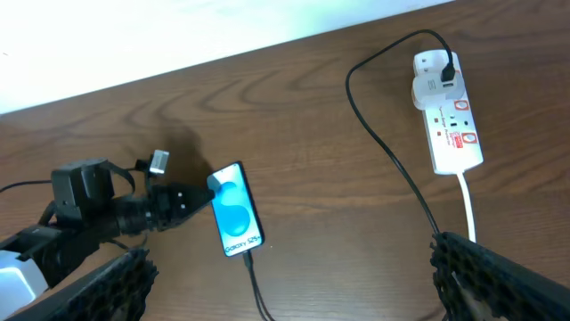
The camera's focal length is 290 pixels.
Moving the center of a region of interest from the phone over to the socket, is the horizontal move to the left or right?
right
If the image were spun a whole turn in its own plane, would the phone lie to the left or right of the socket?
left
